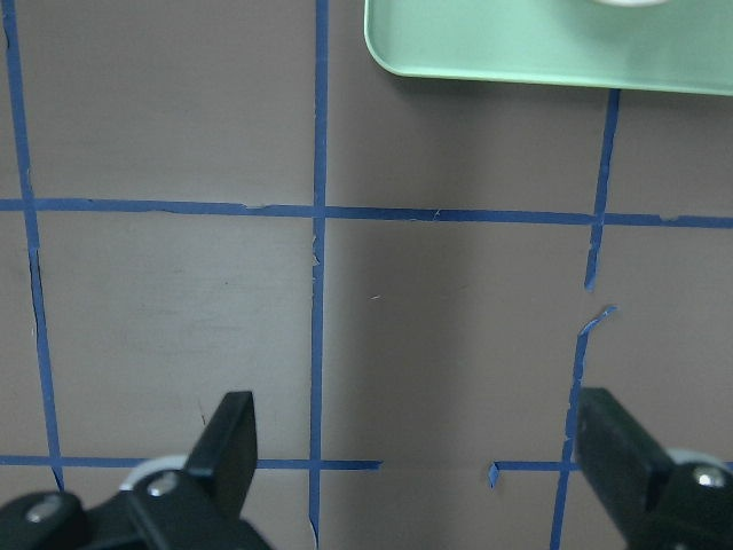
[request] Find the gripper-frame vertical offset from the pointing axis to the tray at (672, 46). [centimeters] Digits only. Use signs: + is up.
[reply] 16.1
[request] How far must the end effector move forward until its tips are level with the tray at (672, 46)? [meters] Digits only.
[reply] 0.316
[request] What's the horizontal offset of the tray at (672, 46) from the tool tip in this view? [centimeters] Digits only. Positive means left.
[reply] -22.1
